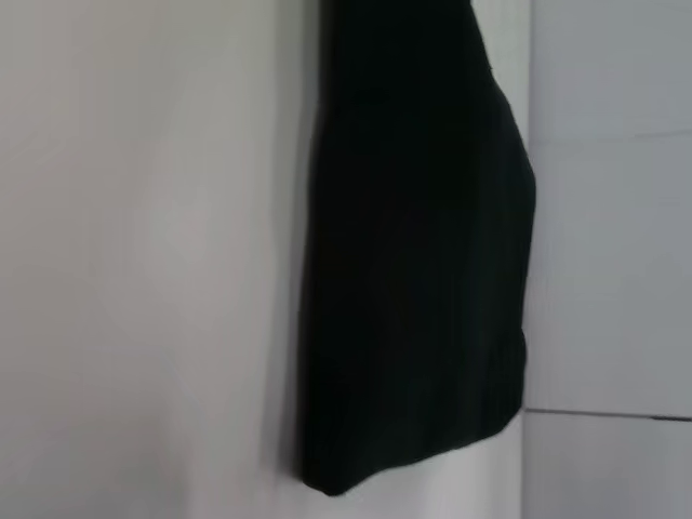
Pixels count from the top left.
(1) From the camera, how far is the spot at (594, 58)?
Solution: Approx. 963 mm.
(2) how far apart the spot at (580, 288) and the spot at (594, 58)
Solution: Approx. 349 mm.
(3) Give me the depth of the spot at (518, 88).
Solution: Approx. 890 mm.
